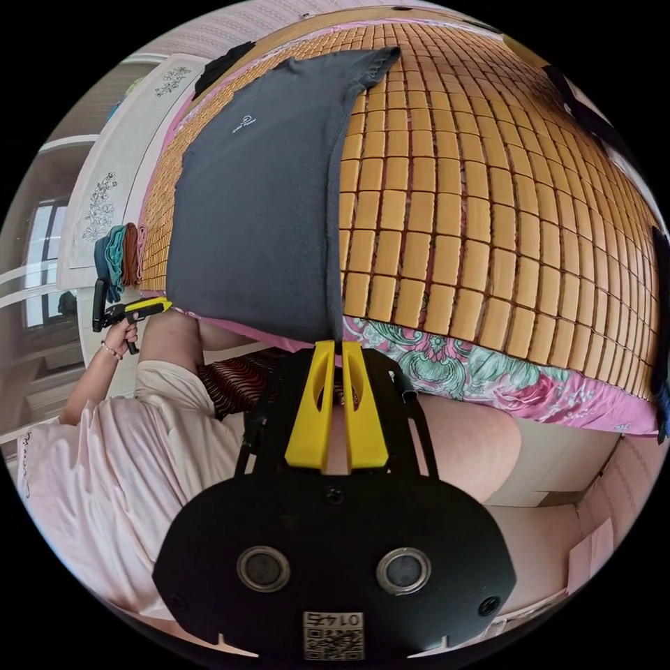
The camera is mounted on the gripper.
### Is the camera closer to the spot at pixel (373, 195) than to the spot at pixel (280, 239)? Yes or no?
Yes

### Is the camera closer to the spot at pixel (269, 276) than to the spot at pixel (241, 407)? Yes or no?
Yes

### Is the camera closer to the spot at pixel (252, 266) than to the spot at pixel (325, 241)? Yes or no?
No

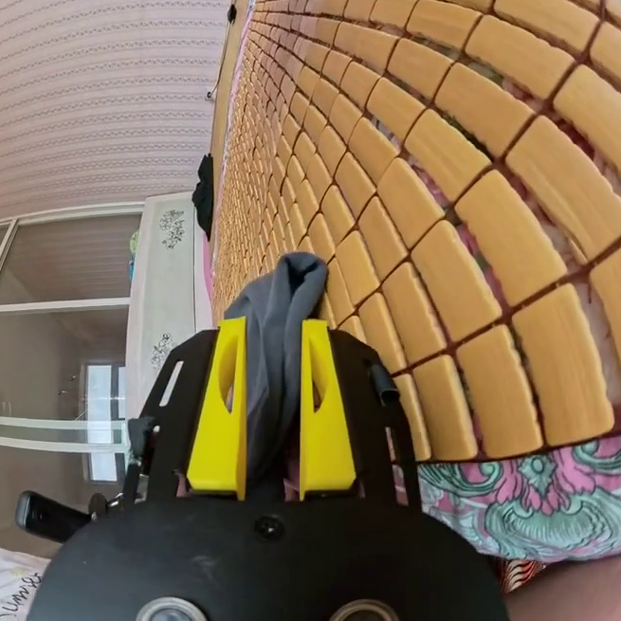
### Is the camera closer to the spot at pixel (392, 93) than to the spot at pixel (231, 291)? Yes or no?
Yes

### Is the camera closer to the spot at pixel (484, 314) than to the spot at pixel (211, 275)? Yes or no?
Yes

### Is the camera closer to the spot at pixel (181, 291) than to the spot at pixel (251, 142)? Yes or no?
No

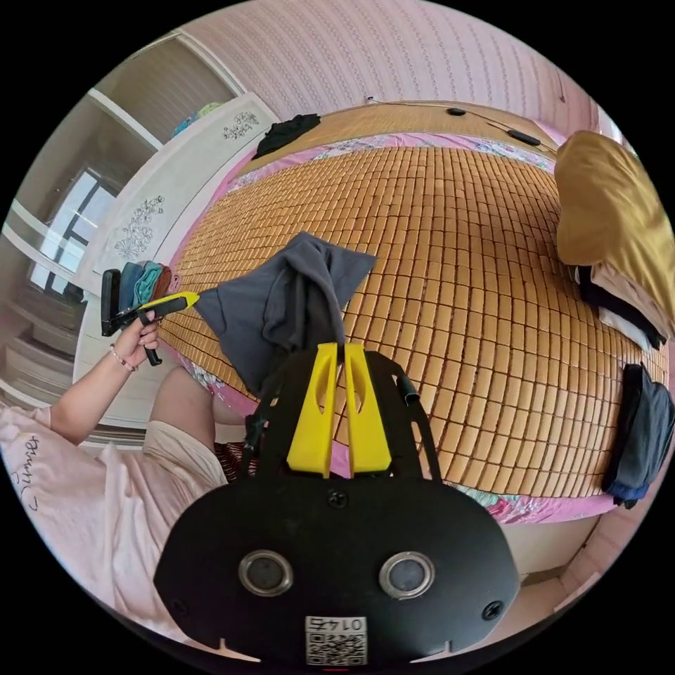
### Is the camera closer to the spot at pixel (407, 298) than to the spot at pixel (256, 208)? Yes or no?
Yes

### Is the camera closer to the spot at pixel (486, 439) than to the spot at pixel (169, 325)? Yes or no?
Yes

### Is the camera closer to the spot at pixel (387, 291) than to the spot at pixel (432, 323)? Yes or no?
No

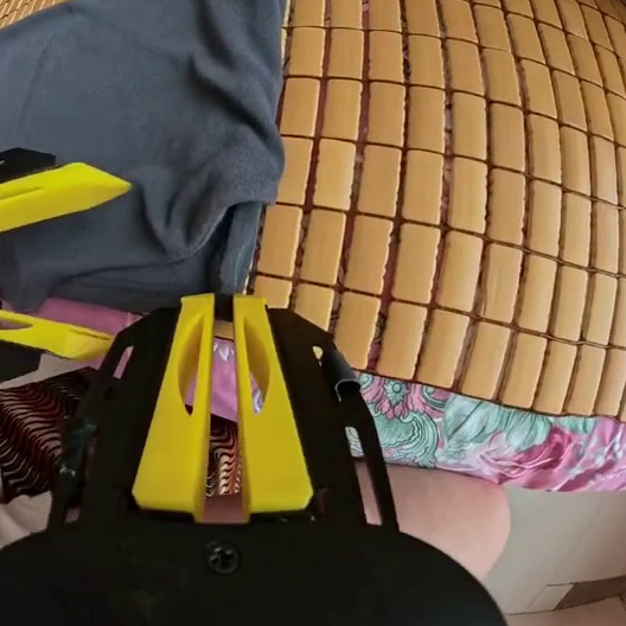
### Is the camera closer to the spot at pixel (26, 497) than to the spot at pixel (415, 141)? Yes or no?
No

### Is the camera closer to the spot at pixel (496, 242) than to the spot at pixel (132, 457)? Yes or no?
No

